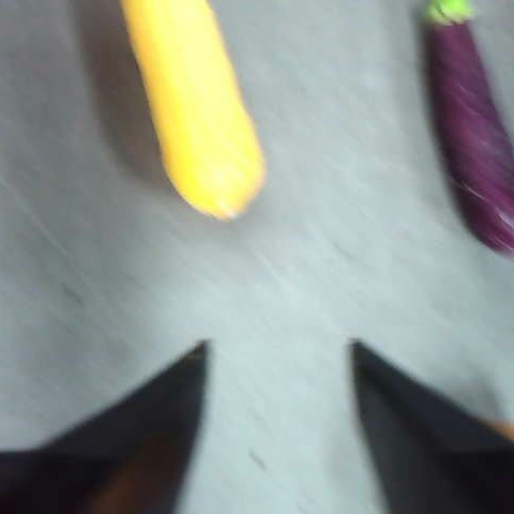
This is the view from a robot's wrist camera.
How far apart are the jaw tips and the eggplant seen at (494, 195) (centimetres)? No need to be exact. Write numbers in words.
twenty-one centimetres
